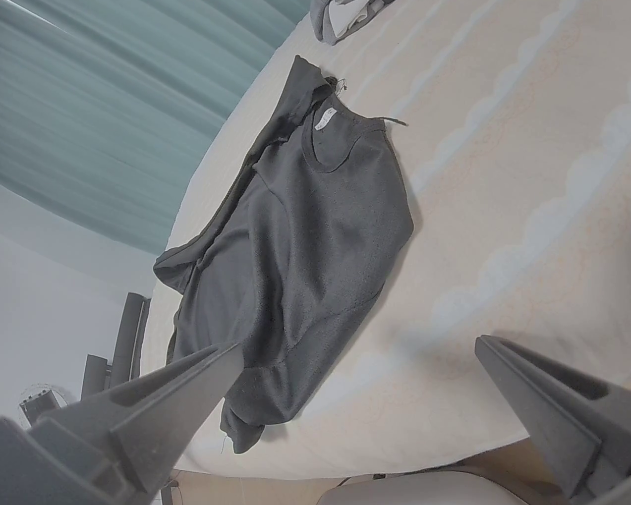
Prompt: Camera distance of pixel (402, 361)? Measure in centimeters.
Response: 11.9 centimeters

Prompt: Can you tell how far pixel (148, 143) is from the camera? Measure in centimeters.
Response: 159.9 centimeters

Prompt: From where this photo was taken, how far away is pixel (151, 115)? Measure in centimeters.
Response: 144.9 centimeters

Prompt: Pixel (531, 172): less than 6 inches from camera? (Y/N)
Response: Y

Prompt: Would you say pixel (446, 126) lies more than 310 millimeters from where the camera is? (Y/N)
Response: N

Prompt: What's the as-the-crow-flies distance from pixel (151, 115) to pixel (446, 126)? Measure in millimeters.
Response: 1966 millimeters

